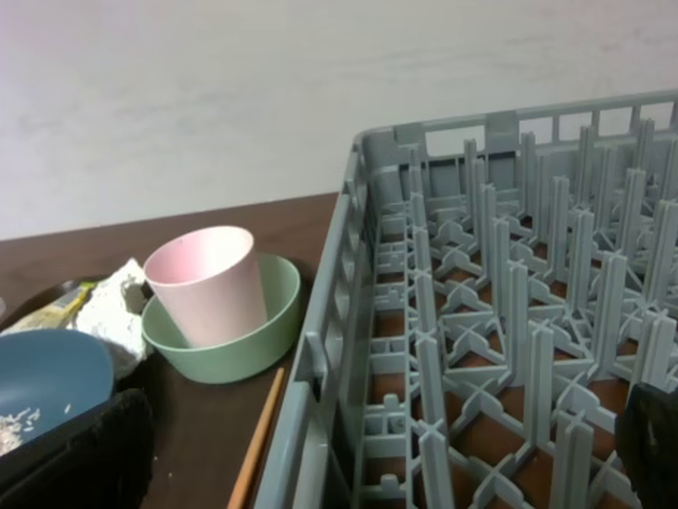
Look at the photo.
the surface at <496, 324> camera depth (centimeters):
34.2
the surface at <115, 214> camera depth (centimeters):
66.9
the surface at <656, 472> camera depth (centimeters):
8.0
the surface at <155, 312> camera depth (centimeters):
36.3
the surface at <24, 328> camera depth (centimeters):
41.8
